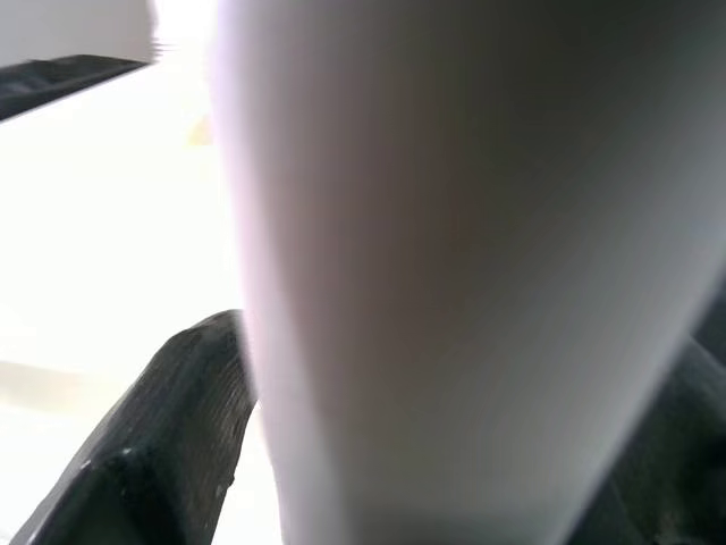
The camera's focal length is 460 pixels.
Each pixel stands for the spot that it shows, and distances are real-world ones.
The spot at pixel <221, 405> lies at a distance from the spot at pixel <185, 348> of about 1 cm.
The spot at pixel <48, 496> has a depth from the camera of 6 cm.
Measured point to point, the spot at pixel <199, 400> and the spot at pixel <204, 326> are 2 cm apart.
The spot at pixel <221, 405> sits 7 cm from the camera.
From the viewpoint of this photo, the spot at pixel <199, 400> is 7 cm away.
The spot at pixel <192, 329> is at a depth of 8 cm.
